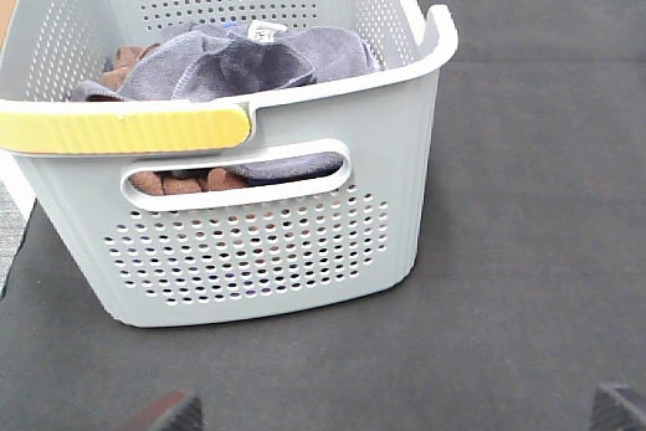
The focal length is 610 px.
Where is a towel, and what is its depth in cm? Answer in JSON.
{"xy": [236, 61], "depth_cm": 47.9}
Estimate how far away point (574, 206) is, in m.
0.536
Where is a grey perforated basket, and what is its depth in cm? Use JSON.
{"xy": [266, 247], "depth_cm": 38.2}
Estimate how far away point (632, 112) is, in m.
0.633
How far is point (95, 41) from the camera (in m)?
0.544
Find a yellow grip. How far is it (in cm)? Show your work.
Position in the image: (118, 128)
Edges: (125, 153), (126, 102)
Apparent size = √((126 − 125)² + (153 − 102)²) = 51 px
Actual size ≈ 2.5 cm
Depth = focal length × actual size / apparent size = 610 × 2.5 / 51 = 29.9 cm
